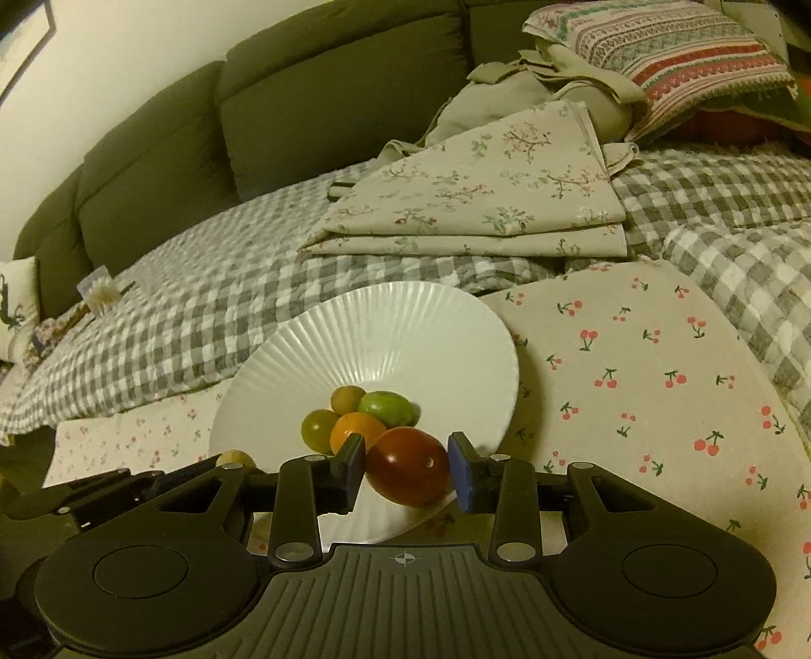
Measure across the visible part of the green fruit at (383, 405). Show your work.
Actual size ≈ 3.3 cm
Endpoints: (365, 395), (412, 421)
Apparent size = √((412 - 365)² + (421 - 395)²) = 54 px
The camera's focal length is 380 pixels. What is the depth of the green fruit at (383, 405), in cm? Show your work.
Distance from the camera = focal length × actual size / apparent size = 380 × 3.3 / 54 = 23.2 cm
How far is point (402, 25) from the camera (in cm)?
54.4
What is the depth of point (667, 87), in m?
0.26
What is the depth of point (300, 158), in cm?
68.4
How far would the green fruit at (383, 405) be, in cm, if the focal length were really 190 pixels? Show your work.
Distance from the camera = focal length × actual size / apparent size = 190 × 3.3 / 54 = 11.6 cm
